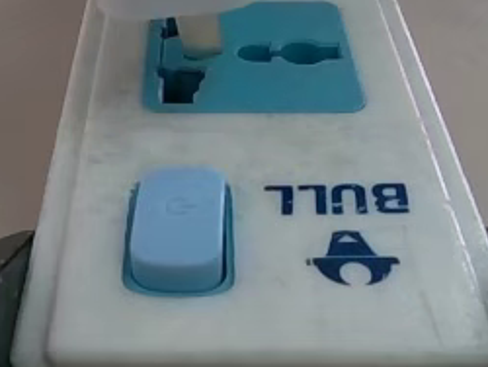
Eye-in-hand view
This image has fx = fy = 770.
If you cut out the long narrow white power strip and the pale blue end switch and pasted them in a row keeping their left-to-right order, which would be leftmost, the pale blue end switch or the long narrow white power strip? the pale blue end switch
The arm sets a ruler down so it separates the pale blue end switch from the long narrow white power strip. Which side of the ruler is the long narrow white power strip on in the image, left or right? right
